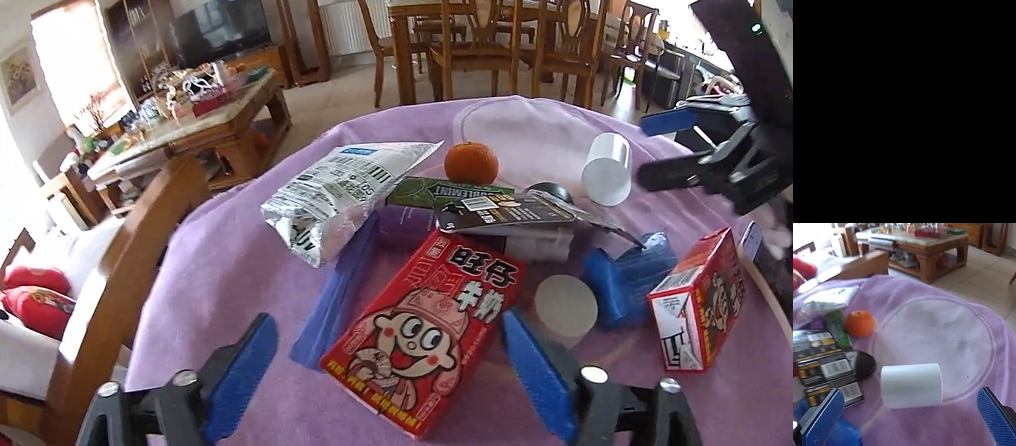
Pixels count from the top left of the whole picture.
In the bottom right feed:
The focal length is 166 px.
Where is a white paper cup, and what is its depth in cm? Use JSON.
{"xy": [911, 385], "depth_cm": 13.2}
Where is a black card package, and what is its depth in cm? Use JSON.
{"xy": [822, 365], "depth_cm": 15.7}
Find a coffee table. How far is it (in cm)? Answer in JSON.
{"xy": [915, 242], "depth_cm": 134.5}
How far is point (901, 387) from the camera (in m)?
0.132
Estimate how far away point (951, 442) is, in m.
0.127
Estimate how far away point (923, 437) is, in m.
0.133
